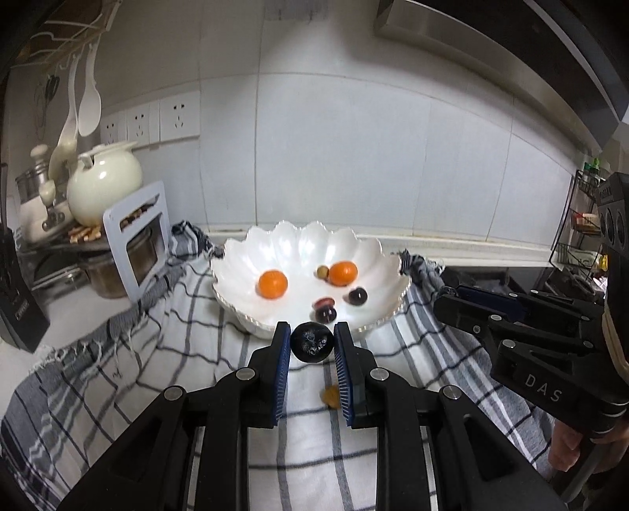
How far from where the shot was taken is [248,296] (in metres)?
0.348

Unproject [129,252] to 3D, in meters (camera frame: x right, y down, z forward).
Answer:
(-0.294, -0.023, 0.310)

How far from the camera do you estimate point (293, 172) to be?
1.396ft

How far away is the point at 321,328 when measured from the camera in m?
0.123

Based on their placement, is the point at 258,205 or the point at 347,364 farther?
the point at 258,205

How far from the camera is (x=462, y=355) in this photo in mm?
258

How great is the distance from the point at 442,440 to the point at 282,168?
17.60 inches

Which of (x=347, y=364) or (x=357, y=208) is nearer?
(x=347, y=364)

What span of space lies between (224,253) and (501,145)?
65.4 centimetres

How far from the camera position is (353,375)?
0.077 meters

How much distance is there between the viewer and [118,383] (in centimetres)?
19.9

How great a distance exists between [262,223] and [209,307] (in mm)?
207

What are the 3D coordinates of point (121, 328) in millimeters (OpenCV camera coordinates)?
(-277, 89, 263)

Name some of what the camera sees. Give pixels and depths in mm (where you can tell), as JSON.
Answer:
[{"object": "cream pot", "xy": [102, 182]}, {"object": "brownish-yellow fruit", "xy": [329, 395], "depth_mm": 223}, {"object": "dark round fruit", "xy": [312, 345], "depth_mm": 116}, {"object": "steel pot", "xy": [137, 239]}, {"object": "white scalloped bowl", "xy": [251, 271], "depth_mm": 389}, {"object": "checked cloth", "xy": [157, 353], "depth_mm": 253}]

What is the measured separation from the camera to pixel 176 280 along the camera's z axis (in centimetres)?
36.9

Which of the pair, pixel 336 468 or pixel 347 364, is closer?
pixel 347 364

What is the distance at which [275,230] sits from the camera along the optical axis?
44.2cm

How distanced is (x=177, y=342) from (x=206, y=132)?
360mm
